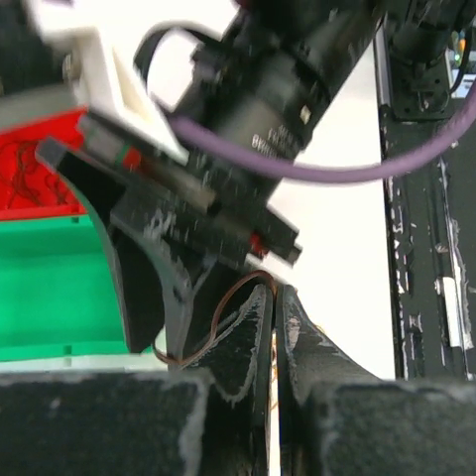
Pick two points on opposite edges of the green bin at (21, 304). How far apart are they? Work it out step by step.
Real size ≈ 12.0 cm
Edge pixels: (11, 222), (20, 359)
Size in the image = √((20 − 11)² + (359 − 222)²) = 137 px
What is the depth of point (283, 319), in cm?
10.7
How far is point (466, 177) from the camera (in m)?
0.475
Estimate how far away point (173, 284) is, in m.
0.161
